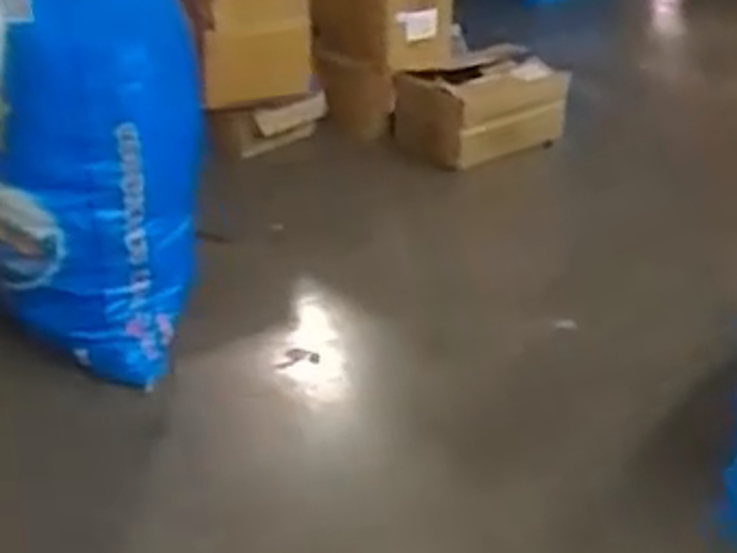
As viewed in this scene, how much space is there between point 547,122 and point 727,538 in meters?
1.230

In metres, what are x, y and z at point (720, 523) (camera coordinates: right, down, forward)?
(0.455, 0.319, 1.552)

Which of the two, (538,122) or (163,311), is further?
(538,122)

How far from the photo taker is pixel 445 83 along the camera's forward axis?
257.9cm

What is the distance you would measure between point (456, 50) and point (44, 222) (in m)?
1.097

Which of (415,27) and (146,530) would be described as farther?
(415,27)

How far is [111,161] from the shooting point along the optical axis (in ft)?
5.736

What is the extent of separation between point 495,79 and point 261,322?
804 millimetres

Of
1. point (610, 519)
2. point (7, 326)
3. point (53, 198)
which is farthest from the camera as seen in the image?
point (7, 326)

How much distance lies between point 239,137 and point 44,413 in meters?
0.778

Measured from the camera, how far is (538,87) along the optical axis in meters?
2.508

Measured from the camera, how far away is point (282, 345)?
2.002 metres

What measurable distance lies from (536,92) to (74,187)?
110.3 cm

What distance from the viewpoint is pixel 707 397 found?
1.584m

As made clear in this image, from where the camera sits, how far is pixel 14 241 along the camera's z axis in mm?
1874

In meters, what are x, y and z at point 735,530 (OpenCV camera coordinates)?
(0.471, 0.325, 1.541)

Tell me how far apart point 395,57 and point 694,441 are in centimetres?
122.5

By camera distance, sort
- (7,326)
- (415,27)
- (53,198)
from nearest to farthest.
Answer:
(53,198)
(7,326)
(415,27)

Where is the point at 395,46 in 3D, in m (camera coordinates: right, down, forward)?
(0.056, -0.479, 2.495)

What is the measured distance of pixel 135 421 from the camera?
1.957 meters

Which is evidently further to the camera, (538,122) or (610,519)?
(538,122)

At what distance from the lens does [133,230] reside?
6.043ft

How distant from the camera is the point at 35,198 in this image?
1.793 meters
